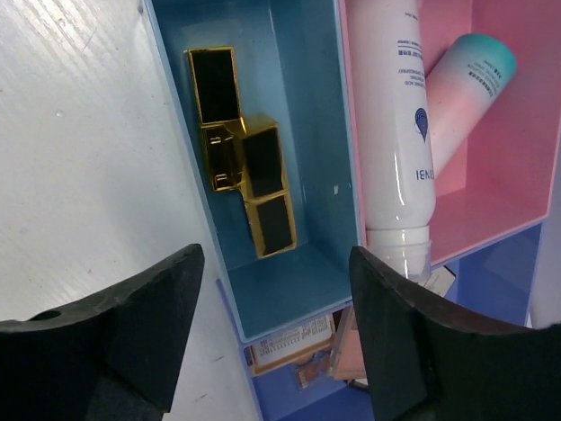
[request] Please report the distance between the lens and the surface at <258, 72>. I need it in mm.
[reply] 204 mm
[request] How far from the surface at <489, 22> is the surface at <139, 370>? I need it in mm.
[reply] 279 mm
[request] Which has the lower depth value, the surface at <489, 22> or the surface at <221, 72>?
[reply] The surface at <221, 72>
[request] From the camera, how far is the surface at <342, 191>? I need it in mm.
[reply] 185 mm
